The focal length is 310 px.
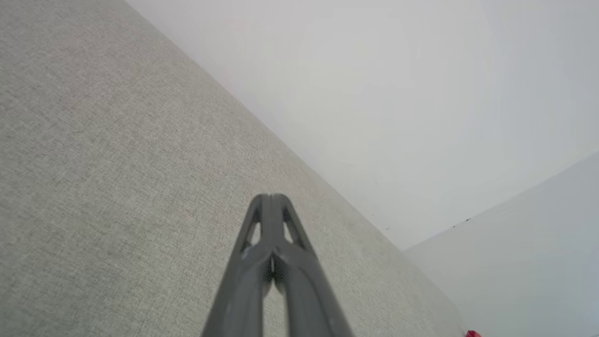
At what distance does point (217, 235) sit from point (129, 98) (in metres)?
0.13

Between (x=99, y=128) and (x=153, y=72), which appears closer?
(x=99, y=128)

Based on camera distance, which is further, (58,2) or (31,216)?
(58,2)

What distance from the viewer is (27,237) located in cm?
13.2

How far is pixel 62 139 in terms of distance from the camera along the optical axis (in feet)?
0.56

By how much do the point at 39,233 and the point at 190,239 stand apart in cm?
8.5

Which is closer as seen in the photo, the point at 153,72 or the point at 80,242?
the point at 80,242

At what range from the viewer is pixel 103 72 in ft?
0.74

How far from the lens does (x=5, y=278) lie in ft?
0.39

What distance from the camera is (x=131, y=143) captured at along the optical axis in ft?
0.68

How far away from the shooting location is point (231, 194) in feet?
0.85

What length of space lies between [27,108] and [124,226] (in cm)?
9.2

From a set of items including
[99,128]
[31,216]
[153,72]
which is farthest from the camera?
[153,72]

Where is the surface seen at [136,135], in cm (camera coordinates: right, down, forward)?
(-12.1, -2.4, 21.4)

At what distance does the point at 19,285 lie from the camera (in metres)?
0.12

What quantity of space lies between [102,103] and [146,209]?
0.289 ft

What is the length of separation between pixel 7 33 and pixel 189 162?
0.493ft

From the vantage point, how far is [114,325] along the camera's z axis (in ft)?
0.48

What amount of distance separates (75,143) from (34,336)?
0.348ft

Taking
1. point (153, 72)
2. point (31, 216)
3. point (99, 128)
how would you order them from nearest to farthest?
point (31, 216) → point (99, 128) → point (153, 72)

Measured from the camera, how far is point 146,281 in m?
0.17

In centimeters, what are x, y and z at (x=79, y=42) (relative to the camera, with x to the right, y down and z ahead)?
(-17.8, -10.2, 22.4)

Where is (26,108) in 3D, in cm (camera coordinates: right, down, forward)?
(-16.2, -3.5, 16.2)
